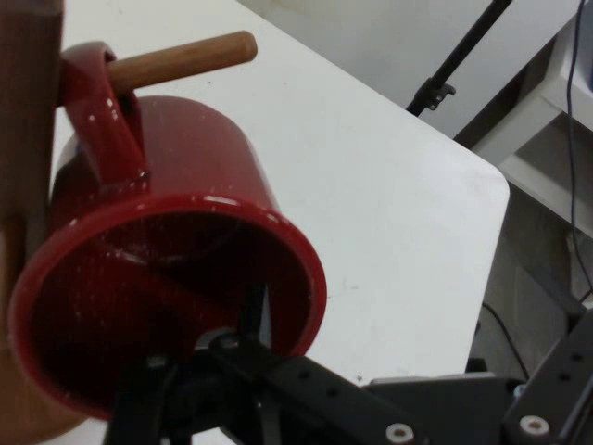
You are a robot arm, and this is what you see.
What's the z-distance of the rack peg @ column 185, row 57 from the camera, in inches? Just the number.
6.7

